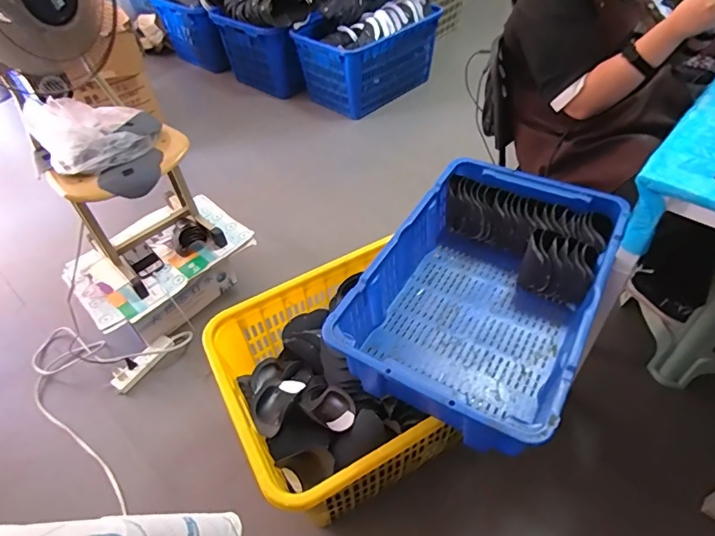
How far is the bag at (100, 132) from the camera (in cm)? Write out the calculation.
Opposite edges: (24, 125), (161, 125)
True size ≈ 35.7 cm
Apparent size = 161 − 24 = 137 px
Focal length ≈ 470 px
Depth = focal length × true size / apparent size = 470 × 35.7 / 137 = 122.5 cm
